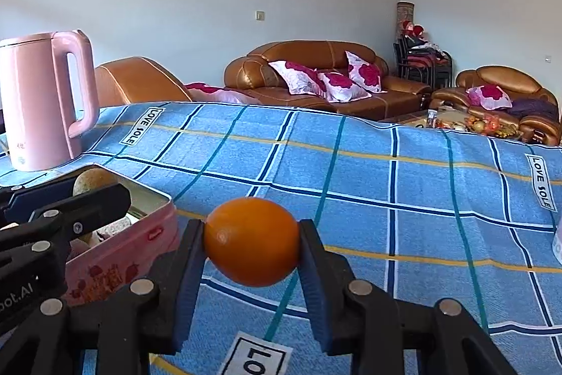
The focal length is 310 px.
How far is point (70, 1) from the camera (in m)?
1.821
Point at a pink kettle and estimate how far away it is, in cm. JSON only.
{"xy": [44, 129], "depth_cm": 40.8}
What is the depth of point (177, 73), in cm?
248.1
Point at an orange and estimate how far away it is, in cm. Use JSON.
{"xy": [250, 238], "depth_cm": 10.2}
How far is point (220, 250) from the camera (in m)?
0.104
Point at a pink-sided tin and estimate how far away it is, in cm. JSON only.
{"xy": [100, 270], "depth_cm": 19.2}
